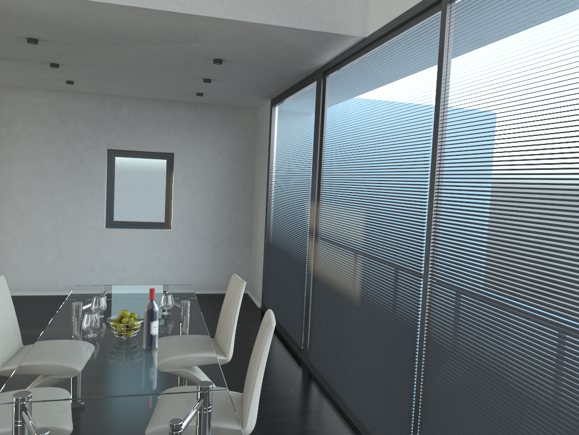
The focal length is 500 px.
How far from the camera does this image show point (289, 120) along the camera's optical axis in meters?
5.54

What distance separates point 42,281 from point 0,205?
1121 mm

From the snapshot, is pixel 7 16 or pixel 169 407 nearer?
pixel 169 407

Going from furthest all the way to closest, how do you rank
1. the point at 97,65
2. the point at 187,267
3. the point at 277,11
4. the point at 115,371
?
the point at 187,267
the point at 97,65
the point at 277,11
the point at 115,371

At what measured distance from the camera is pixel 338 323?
12.7 ft

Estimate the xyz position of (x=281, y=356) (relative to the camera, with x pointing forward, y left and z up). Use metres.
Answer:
(4.80, 0.08, -1.33)

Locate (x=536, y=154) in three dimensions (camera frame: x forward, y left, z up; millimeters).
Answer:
(1905, -940, 237)

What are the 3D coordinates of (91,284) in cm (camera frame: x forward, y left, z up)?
(687, 271, -91)

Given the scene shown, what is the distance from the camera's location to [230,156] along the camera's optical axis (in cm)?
723

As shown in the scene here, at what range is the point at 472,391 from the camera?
7.39 ft

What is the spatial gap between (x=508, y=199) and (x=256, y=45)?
2474 mm

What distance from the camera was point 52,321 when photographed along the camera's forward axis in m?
3.09

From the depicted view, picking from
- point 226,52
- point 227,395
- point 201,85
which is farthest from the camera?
point 201,85

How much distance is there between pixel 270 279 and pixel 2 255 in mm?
3565

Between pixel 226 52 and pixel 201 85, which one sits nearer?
pixel 226 52

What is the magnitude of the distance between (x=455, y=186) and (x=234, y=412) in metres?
1.43

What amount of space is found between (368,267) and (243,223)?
413cm

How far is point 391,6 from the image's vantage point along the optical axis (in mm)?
3145

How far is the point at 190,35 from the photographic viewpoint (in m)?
3.70

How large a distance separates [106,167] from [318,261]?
390 centimetres

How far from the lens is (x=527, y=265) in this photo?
1935 millimetres

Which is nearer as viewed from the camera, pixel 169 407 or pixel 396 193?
pixel 169 407

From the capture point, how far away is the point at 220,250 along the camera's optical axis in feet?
23.9
